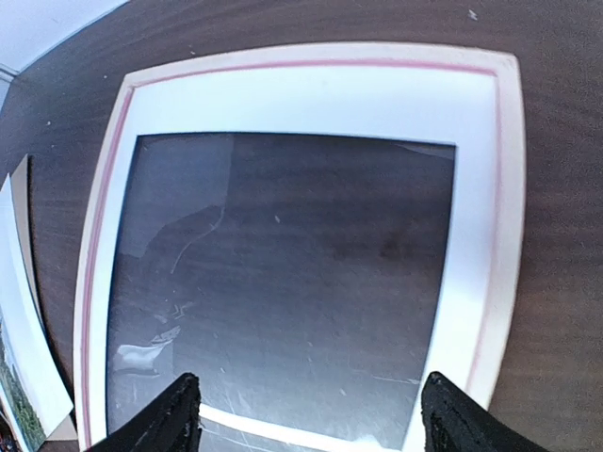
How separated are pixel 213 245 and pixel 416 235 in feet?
0.444

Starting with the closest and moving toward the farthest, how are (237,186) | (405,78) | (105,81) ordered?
(405,78), (237,186), (105,81)

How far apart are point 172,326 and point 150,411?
168 mm

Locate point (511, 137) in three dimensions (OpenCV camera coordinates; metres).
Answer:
(0.119, -0.051, 0.155)

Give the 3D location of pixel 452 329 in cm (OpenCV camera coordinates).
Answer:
(8.2, 5.9, 16.0)

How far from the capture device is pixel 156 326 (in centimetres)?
22.5

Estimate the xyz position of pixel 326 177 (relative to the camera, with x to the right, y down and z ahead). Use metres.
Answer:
(0.013, -0.029, 0.199)

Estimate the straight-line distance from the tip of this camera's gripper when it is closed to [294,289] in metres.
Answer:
0.105

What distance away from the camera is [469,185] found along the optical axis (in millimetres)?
168

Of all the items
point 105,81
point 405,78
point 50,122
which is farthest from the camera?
point 50,122

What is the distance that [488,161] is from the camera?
6.49 inches

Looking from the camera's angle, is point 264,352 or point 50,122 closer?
point 264,352

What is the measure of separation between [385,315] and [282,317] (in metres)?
0.064

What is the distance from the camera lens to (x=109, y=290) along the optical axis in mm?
245

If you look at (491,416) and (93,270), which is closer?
(491,416)

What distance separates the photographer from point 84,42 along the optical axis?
13.74 inches

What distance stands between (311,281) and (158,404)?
131 millimetres

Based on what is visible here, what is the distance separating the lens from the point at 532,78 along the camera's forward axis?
0.537 ft

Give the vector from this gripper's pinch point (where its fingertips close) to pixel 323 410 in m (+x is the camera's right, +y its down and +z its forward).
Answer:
(0.009, 0.063, 0.086)

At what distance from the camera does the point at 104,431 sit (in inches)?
9.05

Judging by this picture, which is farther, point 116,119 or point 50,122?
point 50,122

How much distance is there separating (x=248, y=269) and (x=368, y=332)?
0.087 metres

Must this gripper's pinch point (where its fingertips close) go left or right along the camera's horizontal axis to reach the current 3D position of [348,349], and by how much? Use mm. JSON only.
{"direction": "right", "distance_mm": 23}

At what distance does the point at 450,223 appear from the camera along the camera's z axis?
17.1cm

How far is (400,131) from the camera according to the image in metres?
0.185

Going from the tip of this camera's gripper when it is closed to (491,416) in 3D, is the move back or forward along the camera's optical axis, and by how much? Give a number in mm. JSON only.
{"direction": "back", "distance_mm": 32}

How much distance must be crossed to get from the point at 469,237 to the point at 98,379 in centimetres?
33.4
